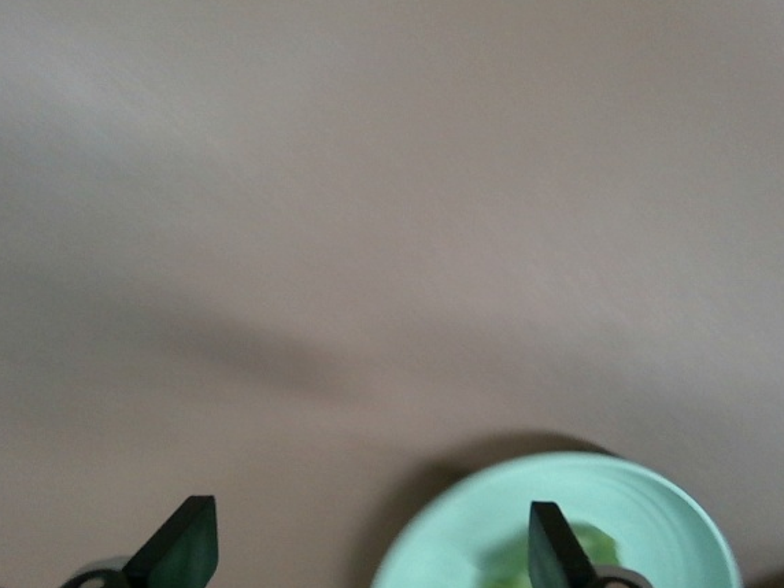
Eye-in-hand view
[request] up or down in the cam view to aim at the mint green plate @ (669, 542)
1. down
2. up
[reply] 1
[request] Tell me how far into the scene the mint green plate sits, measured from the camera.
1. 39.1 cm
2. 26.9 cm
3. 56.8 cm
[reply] 2
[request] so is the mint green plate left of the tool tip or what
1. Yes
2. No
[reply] 2
